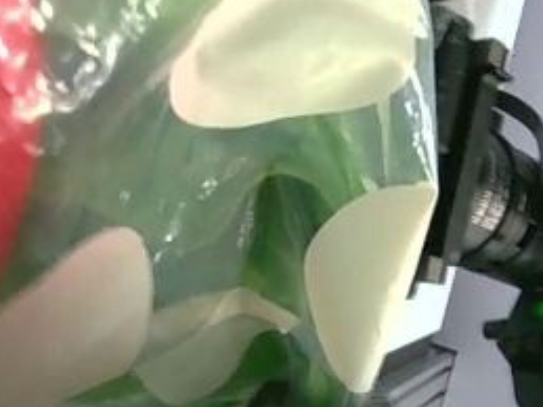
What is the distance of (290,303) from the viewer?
0.127 m

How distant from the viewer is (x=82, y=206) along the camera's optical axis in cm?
10.3

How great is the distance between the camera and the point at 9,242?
3.80 inches

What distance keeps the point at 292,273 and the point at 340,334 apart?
0.040 ft

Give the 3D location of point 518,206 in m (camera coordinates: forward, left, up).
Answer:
(0.313, -0.095, -0.001)

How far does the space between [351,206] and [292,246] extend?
11 millimetres

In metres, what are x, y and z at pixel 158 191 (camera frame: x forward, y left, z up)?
(0.111, 0.015, 0.001)

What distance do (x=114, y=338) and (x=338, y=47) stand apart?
0.170 ft

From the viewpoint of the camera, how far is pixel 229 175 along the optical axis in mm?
119

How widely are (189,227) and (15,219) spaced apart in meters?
0.028

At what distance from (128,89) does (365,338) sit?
50 millimetres

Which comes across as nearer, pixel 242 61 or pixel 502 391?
pixel 242 61

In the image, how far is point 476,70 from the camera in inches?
11.30

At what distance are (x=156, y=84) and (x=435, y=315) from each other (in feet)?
2.450

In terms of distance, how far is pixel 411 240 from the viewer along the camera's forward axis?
121mm

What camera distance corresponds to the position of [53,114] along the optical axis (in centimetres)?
9.5

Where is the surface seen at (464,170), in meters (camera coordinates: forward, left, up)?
(0.279, -0.065, 0.011)

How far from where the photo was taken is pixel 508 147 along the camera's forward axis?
312 millimetres

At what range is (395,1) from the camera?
12.0 centimetres
